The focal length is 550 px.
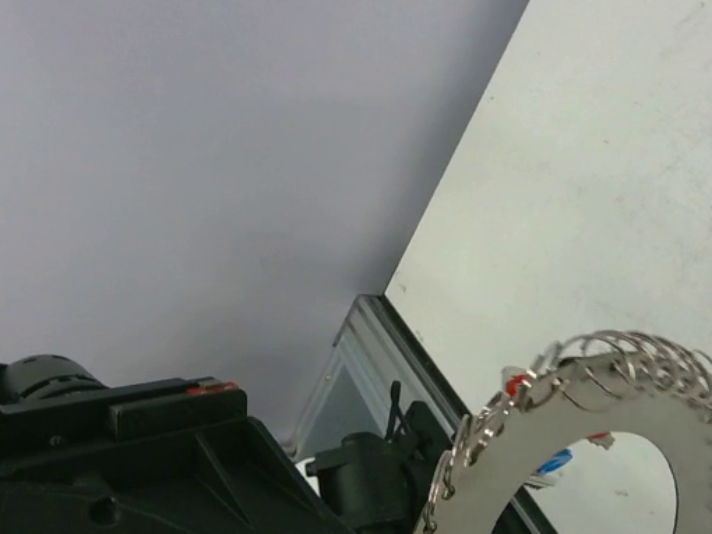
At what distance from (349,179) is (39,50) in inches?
10.11

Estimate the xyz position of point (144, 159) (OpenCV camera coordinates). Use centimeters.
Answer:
(-16.6, -8.4, 42.3)

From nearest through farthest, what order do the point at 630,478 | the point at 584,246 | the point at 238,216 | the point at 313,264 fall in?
1. the point at 630,478
2. the point at 584,246
3. the point at 238,216
4. the point at 313,264

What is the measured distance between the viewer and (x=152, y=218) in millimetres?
455

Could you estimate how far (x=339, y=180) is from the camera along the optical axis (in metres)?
0.492

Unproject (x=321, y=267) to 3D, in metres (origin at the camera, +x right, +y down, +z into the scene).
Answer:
(-0.034, 0.000, 0.545)

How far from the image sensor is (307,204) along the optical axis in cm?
49.5

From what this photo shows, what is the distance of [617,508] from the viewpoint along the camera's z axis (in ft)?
1.075

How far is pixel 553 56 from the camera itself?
404 millimetres

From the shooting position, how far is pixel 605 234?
1.184ft

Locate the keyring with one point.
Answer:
(598, 446)

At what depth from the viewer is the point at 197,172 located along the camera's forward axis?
1.453 feet

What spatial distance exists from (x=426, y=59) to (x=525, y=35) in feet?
0.256

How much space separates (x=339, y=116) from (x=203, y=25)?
5.04 inches

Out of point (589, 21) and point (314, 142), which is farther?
point (314, 142)

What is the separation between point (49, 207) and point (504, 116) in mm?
368

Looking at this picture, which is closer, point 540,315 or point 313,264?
point 540,315

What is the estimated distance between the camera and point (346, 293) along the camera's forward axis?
1.888 ft
